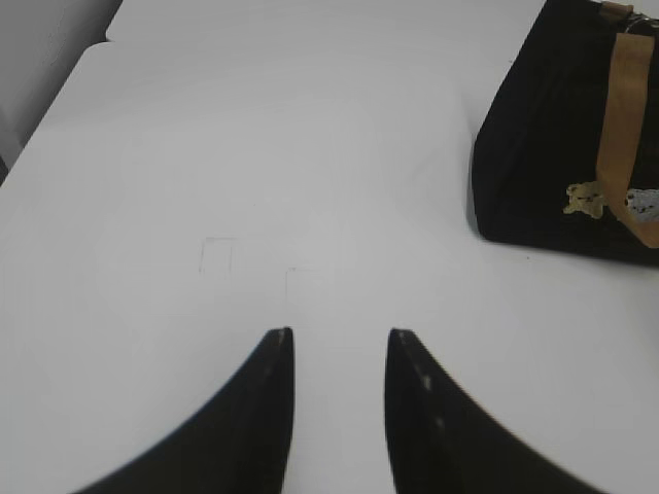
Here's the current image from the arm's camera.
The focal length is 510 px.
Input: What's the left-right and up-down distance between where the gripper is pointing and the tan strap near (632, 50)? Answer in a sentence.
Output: Relative to where the gripper currently aims, the tan strap near (632, 50) lies 17.6 centimeters right and 6.7 centimeters up.
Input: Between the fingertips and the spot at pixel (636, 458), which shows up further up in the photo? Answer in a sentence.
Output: The fingertips are further up in the photo.
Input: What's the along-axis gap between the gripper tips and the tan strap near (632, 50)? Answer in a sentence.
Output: Along the gripper's pointing direction, the tan strap near (632, 50) lies ahead of the fingertips by 22.3 centimeters.
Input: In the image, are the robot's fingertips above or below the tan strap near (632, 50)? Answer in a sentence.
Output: In the image, the robot's fingertips are below the tan strap near (632, 50).
